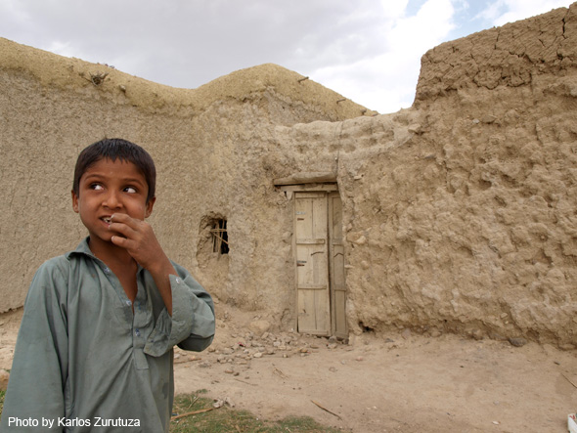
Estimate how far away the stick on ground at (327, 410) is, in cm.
327.8
